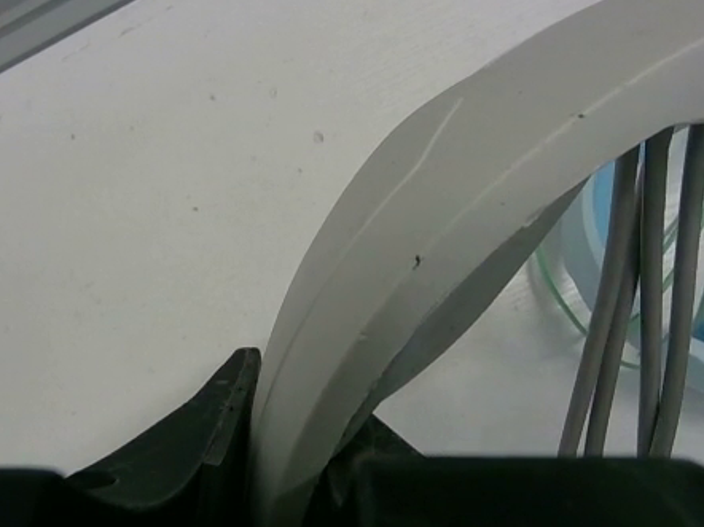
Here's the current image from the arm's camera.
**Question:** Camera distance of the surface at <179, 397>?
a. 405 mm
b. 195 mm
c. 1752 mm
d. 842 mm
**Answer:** a

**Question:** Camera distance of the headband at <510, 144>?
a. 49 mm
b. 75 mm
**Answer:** b

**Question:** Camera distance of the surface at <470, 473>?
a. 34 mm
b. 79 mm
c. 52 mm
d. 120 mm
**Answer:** a

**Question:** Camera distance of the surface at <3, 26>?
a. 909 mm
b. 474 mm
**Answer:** b

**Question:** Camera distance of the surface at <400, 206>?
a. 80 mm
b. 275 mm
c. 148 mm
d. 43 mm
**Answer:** a

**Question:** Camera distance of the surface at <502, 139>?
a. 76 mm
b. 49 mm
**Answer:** a

